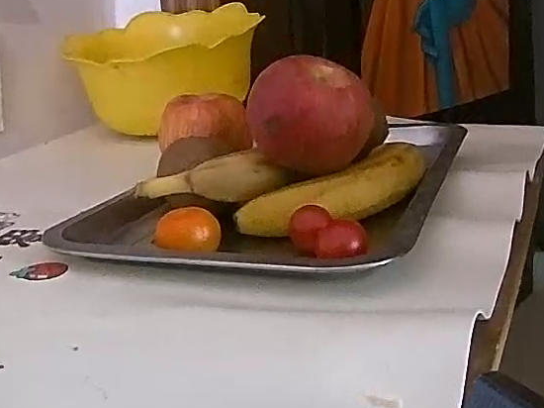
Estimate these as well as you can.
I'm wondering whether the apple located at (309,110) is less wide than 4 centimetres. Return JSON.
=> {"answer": false}
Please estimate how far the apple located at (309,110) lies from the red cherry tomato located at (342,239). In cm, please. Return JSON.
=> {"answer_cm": 7.6}
